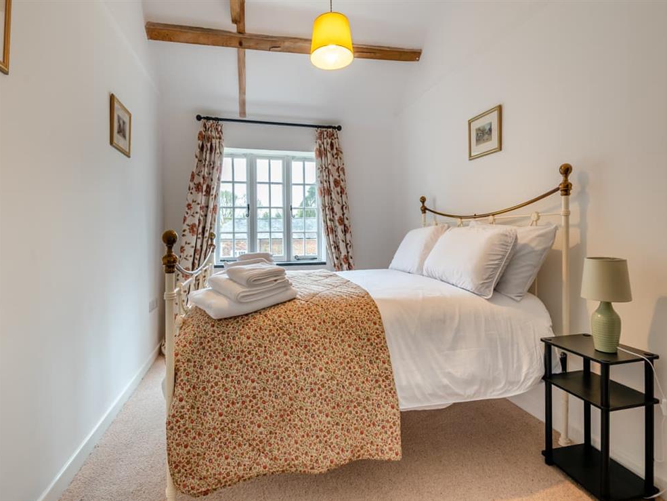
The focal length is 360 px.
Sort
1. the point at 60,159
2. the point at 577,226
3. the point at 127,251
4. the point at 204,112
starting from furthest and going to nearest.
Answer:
1. the point at 204,112
2. the point at 127,251
3. the point at 577,226
4. the point at 60,159

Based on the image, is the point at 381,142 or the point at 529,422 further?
the point at 381,142

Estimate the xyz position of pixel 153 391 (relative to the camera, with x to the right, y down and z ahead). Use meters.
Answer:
(-1.30, 1.02, 2.60)

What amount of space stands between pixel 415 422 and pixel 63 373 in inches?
74.2

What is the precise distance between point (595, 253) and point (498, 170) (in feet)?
3.12

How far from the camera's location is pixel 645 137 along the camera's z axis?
1.60 m

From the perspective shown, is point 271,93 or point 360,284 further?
point 271,93

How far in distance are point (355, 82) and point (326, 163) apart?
0.91 m

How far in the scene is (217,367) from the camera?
4.49 feet

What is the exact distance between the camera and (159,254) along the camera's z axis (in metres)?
3.56

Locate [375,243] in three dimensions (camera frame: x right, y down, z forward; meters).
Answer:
(0.51, -0.09, 4.32)

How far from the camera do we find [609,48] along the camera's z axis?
1.77 m

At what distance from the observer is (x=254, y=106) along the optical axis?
3908mm

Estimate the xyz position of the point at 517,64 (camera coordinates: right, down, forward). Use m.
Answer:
(1.22, -1.23, 2.37)

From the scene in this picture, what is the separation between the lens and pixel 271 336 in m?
1.44

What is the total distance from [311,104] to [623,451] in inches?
151

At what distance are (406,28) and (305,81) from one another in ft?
3.66

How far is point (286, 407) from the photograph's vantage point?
1399 millimetres

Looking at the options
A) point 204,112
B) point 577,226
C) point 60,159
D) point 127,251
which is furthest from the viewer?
point 204,112

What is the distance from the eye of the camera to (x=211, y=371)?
136 centimetres

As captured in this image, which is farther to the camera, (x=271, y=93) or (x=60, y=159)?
(x=271, y=93)

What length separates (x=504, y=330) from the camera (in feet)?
5.81

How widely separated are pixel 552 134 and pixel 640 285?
3.18ft
